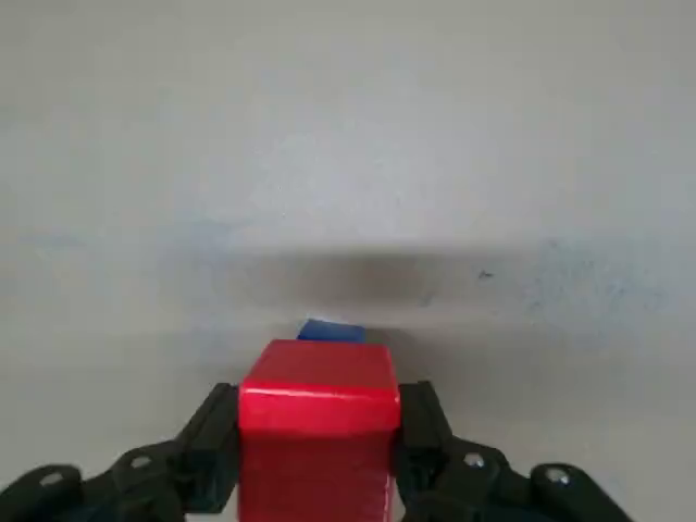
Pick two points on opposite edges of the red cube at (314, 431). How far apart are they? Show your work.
Real size ≈ 4.4 cm
Edges: (240, 431), (395, 431)
Apparent size = 395 - 240 = 155 px
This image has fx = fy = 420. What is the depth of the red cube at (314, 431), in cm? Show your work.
Depth = focal length * real size / apparent size = 420 * 4.4 / 155 = 11.9 cm
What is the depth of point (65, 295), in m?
0.233
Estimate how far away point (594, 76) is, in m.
0.214
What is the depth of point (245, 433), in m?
0.120
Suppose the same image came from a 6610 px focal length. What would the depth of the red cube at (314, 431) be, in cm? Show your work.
Depth = focal length * real size / apparent size = 6610 * 4.4 / 155 = 187.6 cm
